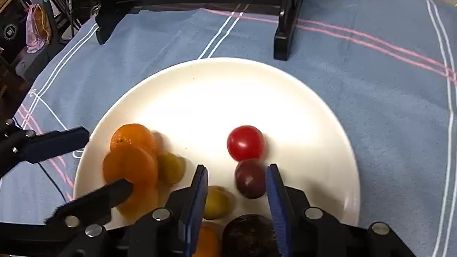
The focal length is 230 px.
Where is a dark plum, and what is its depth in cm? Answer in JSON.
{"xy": [250, 178], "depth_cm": 15.6}
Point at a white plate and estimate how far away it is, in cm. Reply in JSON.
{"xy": [203, 94], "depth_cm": 22.8}
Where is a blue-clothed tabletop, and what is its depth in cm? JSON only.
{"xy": [406, 131], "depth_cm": 17.1}
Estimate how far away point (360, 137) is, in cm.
18.3
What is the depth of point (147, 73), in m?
0.274
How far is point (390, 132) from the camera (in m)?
0.176
